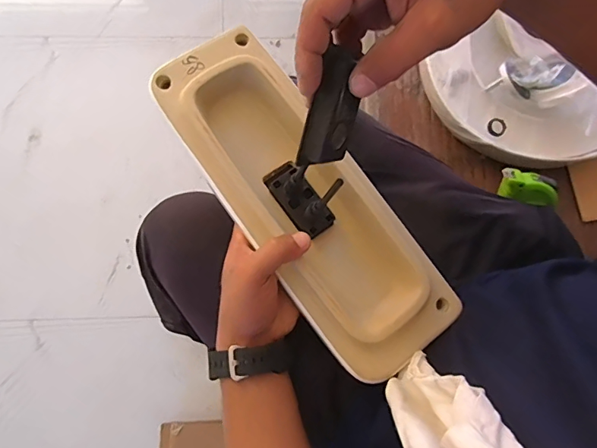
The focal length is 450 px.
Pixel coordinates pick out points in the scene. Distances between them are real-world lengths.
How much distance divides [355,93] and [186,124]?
0.17 meters

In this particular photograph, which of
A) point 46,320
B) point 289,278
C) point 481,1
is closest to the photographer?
point 481,1

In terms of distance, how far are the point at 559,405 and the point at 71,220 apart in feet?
3.08

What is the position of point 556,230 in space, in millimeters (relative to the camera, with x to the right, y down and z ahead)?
(273, 7, 478)

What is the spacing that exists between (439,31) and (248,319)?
249mm

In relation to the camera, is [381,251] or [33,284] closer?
[381,251]

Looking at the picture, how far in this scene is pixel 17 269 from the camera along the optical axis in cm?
93.1

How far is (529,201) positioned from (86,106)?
87.7 cm

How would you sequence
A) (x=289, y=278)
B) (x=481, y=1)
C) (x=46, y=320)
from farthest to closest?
(x=46, y=320)
(x=289, y=278)
(x=481, y=1)

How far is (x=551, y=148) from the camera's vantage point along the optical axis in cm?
60.6

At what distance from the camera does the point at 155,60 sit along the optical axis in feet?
3.23

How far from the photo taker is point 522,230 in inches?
17.89

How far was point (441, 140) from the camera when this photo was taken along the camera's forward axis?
0.65 m

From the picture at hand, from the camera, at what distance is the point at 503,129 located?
24.12 inches

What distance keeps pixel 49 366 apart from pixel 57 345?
0.04m

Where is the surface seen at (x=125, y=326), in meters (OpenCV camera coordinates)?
(-0.364, 0.217, 0.953)

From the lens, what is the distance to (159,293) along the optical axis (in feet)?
1.57

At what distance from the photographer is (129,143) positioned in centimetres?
96.4

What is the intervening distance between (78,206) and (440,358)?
0.83 metres

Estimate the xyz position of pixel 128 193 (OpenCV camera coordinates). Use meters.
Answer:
(-0.361, -0.065, 0.961)

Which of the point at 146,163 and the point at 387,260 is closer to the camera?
the point at 387,260

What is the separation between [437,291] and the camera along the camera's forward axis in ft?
1.35

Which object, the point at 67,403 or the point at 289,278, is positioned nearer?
the point at 289,278
